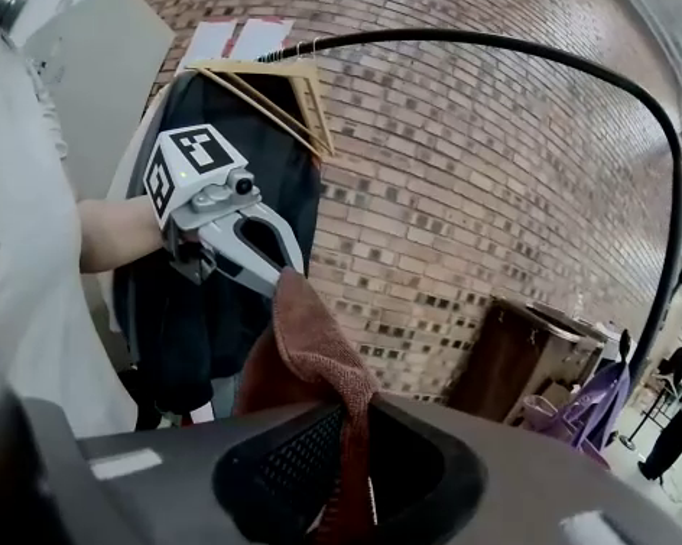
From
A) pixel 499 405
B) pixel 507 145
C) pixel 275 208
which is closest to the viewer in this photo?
pixel 275 208

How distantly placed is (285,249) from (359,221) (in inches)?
24.67

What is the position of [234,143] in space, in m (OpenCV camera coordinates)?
(-0.196, -0.235, 0.353)

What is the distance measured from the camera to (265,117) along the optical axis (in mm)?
401

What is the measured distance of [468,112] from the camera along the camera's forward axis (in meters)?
0.701

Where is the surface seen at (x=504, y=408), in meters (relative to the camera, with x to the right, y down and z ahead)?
(0.627, 0.522, 0.615)

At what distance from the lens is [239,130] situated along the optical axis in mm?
354

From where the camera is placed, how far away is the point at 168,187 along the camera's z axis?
0.157m

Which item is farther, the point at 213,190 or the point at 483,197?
the point at 483,197

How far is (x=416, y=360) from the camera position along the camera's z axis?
38.10 inches

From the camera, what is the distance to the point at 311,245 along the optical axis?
0.669 meters

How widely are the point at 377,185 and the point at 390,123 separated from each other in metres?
0.248

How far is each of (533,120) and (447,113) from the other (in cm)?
48.5

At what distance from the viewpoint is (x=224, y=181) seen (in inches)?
7.66

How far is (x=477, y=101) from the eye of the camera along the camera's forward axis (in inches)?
27.04

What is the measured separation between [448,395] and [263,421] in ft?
4.305

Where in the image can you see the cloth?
(318, 349)

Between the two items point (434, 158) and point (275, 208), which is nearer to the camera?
point (275, 208)
